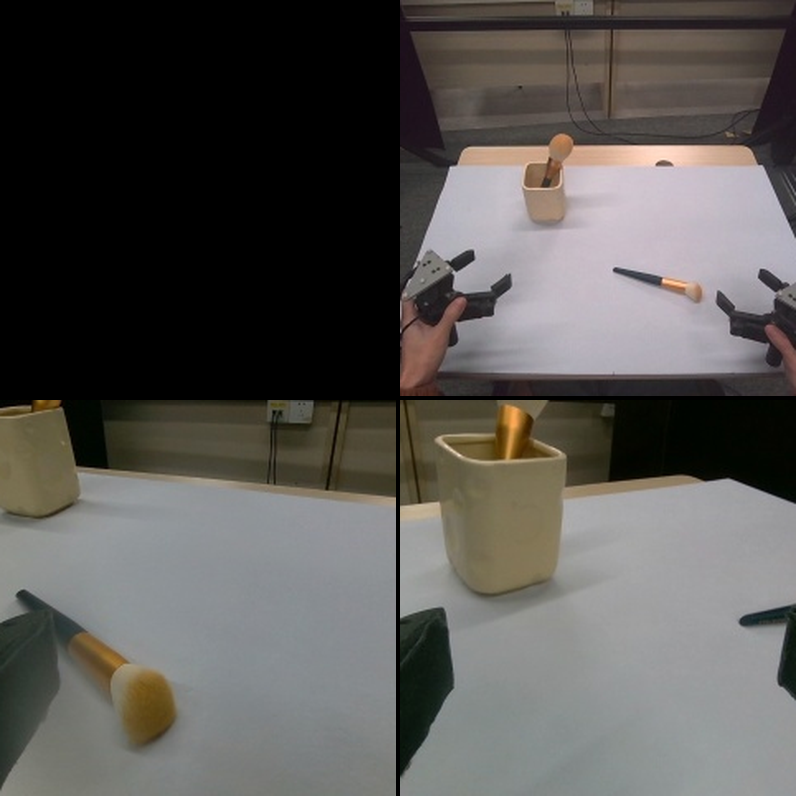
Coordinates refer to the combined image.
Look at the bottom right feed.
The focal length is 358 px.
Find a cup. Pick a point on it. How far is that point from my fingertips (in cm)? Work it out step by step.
Where the fingertips would meet: pixel (612, 618), depth ≈ 11.2 cm
Cup: pixel (501, 512), depth ≈ 25.1 cm
Ahead = object depth - fingertip depth = 25.1 - 11.2 = 13.9 cm
Right of the fingertips ≈ -6.5 cm
Down from the fingertips ≈ -6.6 cm
Distance = sqrt(ahead^2 + right^2 + down^2) = sqrt(13.9^2 + (-6.5)^2 + (-6.6)^2) = 16.7 cm
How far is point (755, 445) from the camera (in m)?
1.128
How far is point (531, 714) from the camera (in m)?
0.205
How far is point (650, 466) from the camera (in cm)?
150.6
